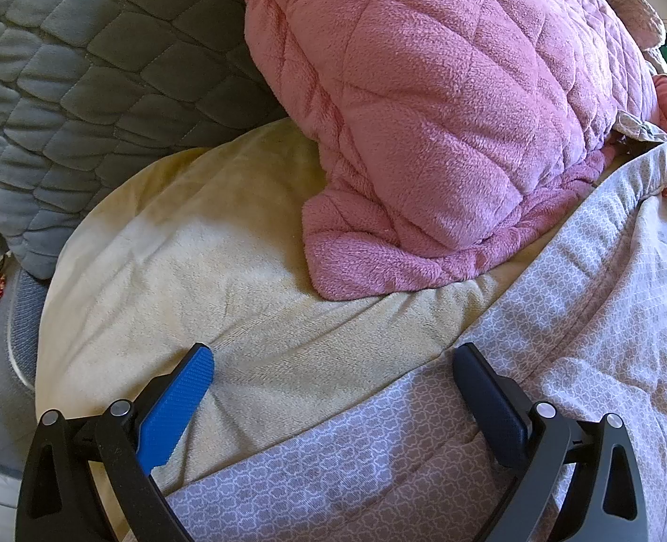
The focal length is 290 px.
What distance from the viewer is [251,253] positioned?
0.449 feet

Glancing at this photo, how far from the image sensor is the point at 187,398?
0.084m

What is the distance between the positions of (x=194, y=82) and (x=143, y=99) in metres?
0.046

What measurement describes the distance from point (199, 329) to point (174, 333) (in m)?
0.014

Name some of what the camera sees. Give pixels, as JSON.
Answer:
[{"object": "quilted grey blanket", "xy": [72, 90]}]

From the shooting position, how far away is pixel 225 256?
13.5cm

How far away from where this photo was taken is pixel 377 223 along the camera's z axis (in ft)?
0.411

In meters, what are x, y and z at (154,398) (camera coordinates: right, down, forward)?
(-0.054, 0.038, 0.069)

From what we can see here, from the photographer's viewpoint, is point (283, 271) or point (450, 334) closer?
point (450, 334)

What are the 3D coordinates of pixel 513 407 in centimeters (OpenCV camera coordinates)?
(5.2, 4.0, 6.6)

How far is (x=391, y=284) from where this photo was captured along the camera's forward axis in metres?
0.122

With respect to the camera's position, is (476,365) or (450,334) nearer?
(476,365)

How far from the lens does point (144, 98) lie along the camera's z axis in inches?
6.64

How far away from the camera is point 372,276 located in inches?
4.77

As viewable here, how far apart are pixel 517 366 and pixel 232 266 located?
134mm

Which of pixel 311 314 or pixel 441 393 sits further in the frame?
pixel 311 314

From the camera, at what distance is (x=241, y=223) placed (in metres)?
0.148

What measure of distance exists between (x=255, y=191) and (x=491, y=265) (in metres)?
0.133
